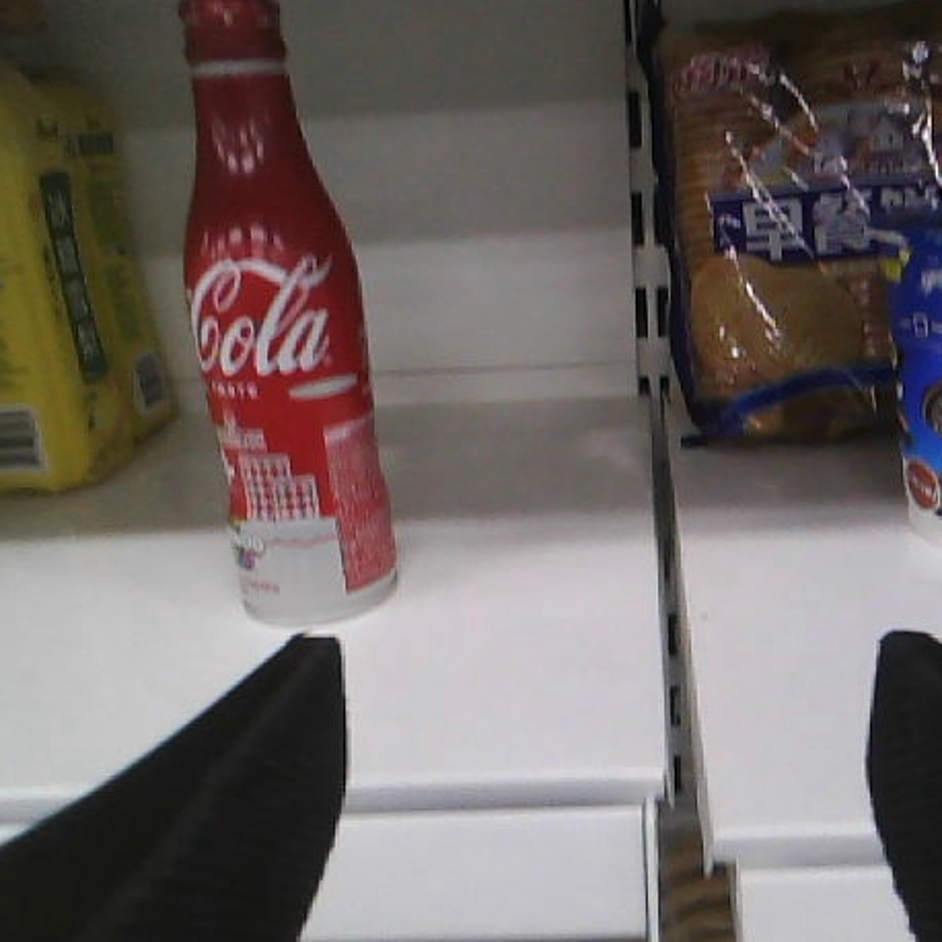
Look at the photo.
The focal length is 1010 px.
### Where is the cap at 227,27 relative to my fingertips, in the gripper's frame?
0.104 meters left, then 0.082 meters up, then 0.208 meters forward

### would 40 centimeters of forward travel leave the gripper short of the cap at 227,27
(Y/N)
N

